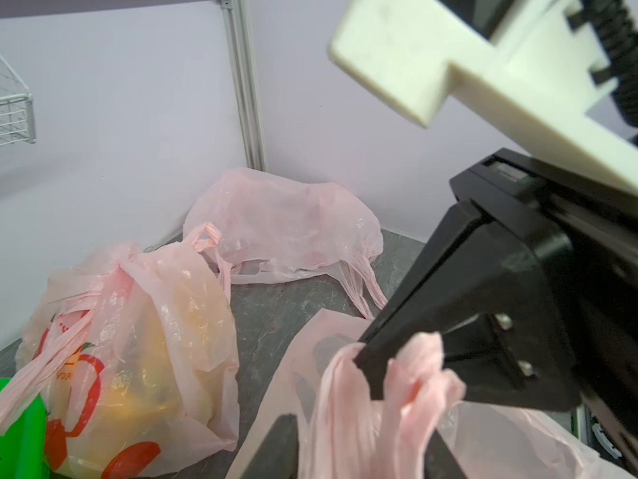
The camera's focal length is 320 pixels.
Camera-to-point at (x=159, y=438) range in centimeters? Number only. 32.2
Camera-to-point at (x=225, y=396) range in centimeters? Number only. 35.1
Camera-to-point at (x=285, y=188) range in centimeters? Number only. 75.6
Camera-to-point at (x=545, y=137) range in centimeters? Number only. 7.1
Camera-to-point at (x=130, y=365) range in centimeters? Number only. 32.7
